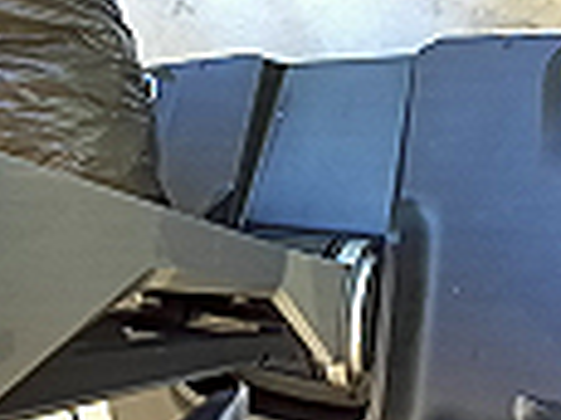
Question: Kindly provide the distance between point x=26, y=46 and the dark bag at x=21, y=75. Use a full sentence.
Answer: The segment joining point x=26, y=46 and the dark bag at x=21, y=75 has a length of 0.7 inches.

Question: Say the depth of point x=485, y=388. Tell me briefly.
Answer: Judging by eye, point x=485, y=388 is 14.0 inches from the camera.

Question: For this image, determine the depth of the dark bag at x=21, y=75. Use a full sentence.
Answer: The distance from the camera to the dark bag at x=21, y=75 is 10.5 inches.

